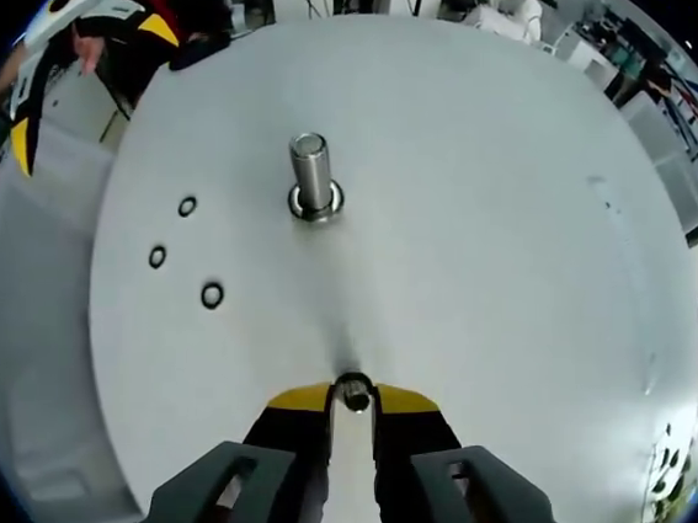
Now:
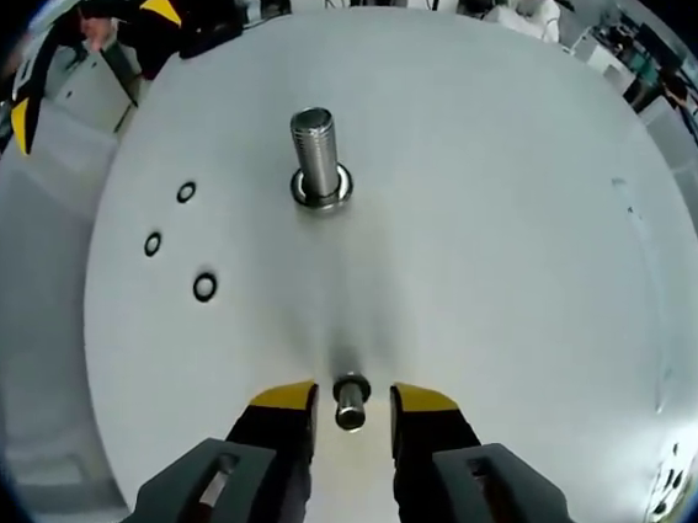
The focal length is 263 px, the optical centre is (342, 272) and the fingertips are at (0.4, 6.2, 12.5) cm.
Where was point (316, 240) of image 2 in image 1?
[313, 250]
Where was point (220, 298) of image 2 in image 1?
[226, 306]
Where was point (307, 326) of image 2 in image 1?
[307, 332]
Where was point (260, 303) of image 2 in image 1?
[264, 310]
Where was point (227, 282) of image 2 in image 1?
[232, 291]
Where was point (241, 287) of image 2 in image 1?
[246, 296]
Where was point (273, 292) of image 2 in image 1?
[276, 300]
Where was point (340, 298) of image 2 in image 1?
[336, 304]
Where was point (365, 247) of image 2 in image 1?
[357, 256]
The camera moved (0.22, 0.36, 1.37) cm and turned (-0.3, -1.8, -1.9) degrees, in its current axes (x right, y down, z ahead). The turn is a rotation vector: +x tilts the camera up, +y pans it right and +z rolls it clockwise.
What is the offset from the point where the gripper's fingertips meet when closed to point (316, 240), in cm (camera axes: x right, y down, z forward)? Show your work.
In image 1: (313, 250)
Lens distortion: small
Corrected for the turn = (313, 250) rotated by (0.3, 1.8, 1.9) degrees = (322, 248)
Shift in y = 248 - 240 = 8 px, too small to triangulate
Depth by eye ≈ 15.1 cm
Right of the camera = (x - centre x) × depth / focal length = (316 - 342) × 15.1 / 263 = -1.5 cm
Down from the camera = (y - centre y) × depth / focal length = (240 - 272) × 15.1 / 263 = -1.8 cm
Offset = (right, down, depth) - fingertips = (-1.5, -1.8, 15.1) - (0.4, 6.2, 12.5) = (-1.9, -8.0, 2.6) cm
If I closed now, would that point be between the fingertips? no
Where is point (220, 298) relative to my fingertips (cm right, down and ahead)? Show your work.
In image 1: (226, 306)
Lens distortion: small
Corrected for the turn = (226, 306) rotated by (0.3, 1.8, 1.9) degrees = (235, 300)
Shift in x = 235 - 220 = 15 px
Pixels from centre = 235 - 342 = -107 px
Depth = (focal length × move right - pixels from centre × move ahead) / shift = (263 × 0.22 - (-107) × 1.37) / 15 = (57.86 - (-146.59)) / 15 = 204.45 / 15 = 13.6 cm
Right of the camera ≈ -6.8 cm
Down from the camera ≈ 1.5 cm
Offset = (right, down, depth) - fingertips = (-6.8, 1.5, 13.6) - (0.4, 6.2, 12.5) = (-7.2, -4.7, 1.1) cm
If I closed now, would that point be between the fingertips? no
